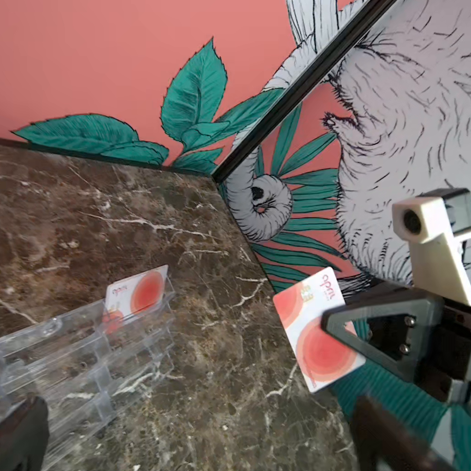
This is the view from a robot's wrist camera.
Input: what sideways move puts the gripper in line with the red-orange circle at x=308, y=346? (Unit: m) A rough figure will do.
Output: Probably 0.09 meters right.
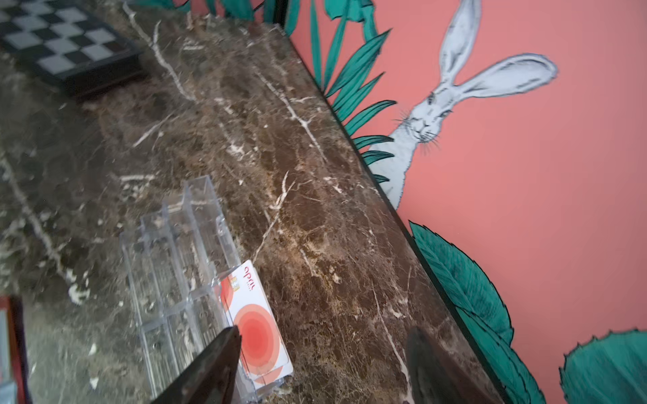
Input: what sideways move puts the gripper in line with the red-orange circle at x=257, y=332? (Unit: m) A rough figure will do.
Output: Probably 0.05 meters left.
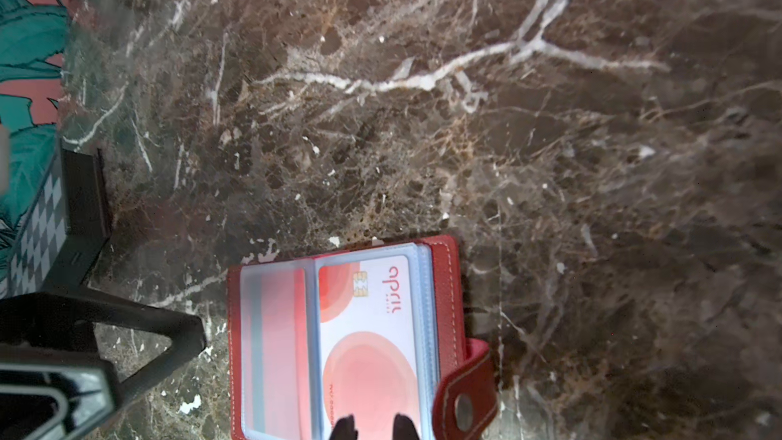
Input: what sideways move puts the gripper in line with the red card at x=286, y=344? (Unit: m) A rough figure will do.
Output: Probably 0.05 meters left.
